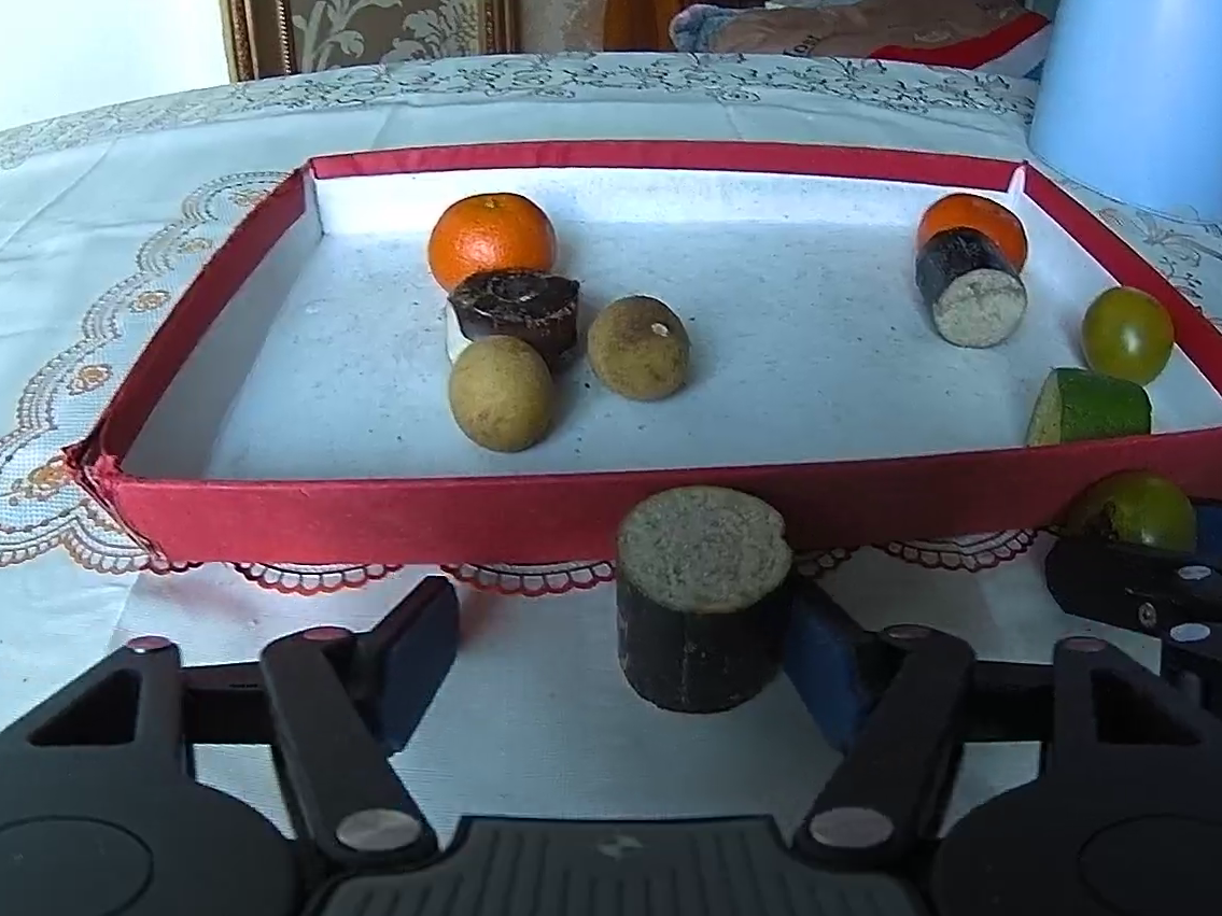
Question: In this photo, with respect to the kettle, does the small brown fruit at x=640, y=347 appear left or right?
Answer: left

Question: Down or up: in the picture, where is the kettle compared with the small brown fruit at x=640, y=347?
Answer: up

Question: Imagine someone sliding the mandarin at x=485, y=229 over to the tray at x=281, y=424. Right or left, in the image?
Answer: left

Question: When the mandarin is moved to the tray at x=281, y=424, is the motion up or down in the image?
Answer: down

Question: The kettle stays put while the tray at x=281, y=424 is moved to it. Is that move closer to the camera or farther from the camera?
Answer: farther

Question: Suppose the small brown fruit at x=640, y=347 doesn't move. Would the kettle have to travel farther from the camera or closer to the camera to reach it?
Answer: closer

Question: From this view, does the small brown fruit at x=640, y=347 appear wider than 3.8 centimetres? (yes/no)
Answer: no

